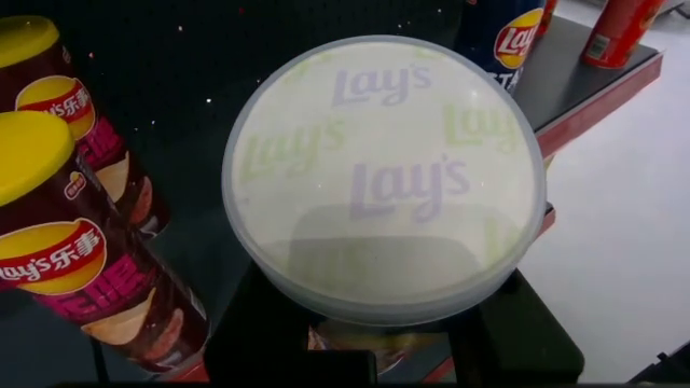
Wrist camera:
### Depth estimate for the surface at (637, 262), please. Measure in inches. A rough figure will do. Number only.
52

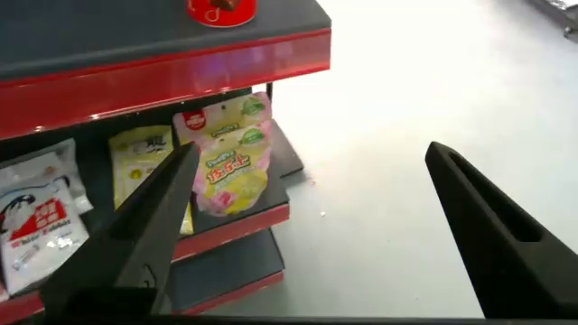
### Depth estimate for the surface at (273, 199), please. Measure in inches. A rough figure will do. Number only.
26

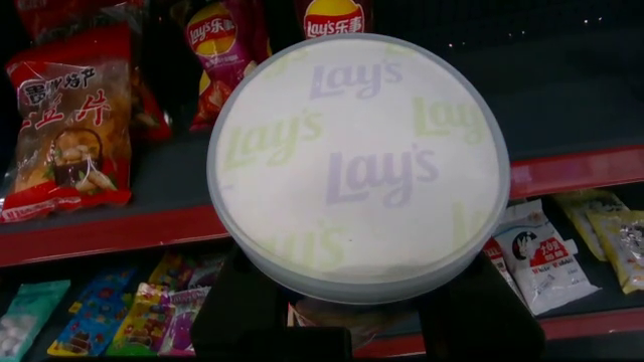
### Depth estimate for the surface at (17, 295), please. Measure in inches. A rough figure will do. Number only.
32

